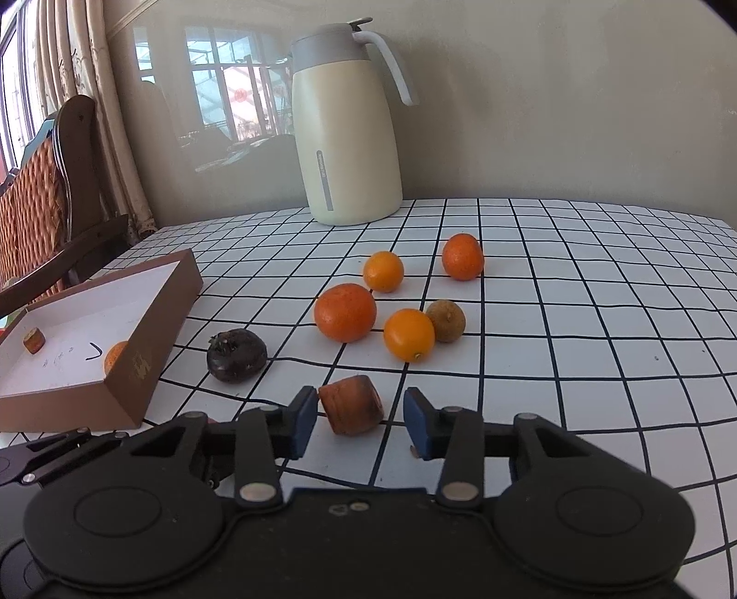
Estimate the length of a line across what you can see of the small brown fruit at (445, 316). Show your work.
Actual span ≈ 2.7 cm
Endpoints: (439, 300), (456, 340)
Apparent span = √((456 − 439)² + (340 − 300)²) = 43 px
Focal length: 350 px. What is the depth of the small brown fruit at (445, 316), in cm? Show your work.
Distance = focal length × actual span / apparent span = 350 × 2.7 / 43 = 22.0 cm
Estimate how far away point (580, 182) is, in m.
0.412
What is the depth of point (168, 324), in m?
0.264
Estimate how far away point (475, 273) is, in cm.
26.6
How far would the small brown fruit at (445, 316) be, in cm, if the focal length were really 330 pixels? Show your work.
Distance = focal length × actual span / apparent span = 330 × 2.7 / 43 = 20.7 cm
